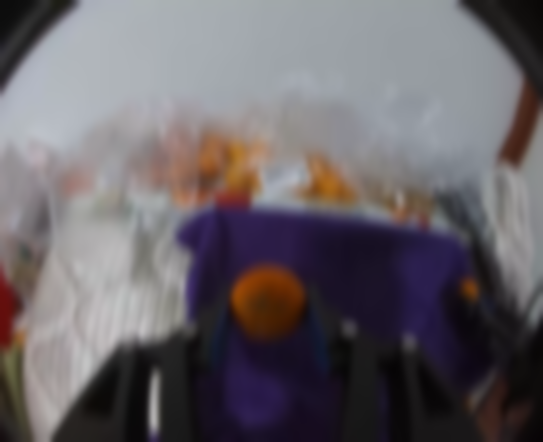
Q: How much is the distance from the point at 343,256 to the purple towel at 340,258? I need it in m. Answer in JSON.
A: {"estimate_m": 0.005}
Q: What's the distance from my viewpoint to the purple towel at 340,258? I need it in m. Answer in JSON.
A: {"estimate_m": 0.200}
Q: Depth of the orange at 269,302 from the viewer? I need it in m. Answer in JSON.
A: {"estimate_m": 0.092}
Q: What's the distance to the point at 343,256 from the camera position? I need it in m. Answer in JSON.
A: {"estimate_m": 0.201}
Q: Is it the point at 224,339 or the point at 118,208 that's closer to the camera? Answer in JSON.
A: {"estimate": "point at 224,339"}
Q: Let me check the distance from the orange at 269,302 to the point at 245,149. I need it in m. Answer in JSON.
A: {"estimate_m": 0.182}
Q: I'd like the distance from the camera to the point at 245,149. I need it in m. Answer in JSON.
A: {"estimate_m": 0.219}
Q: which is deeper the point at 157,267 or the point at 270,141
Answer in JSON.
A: {"estimate": "point at 270,141"}
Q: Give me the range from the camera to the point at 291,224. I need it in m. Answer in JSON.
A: {"estimate_m": 0.189}
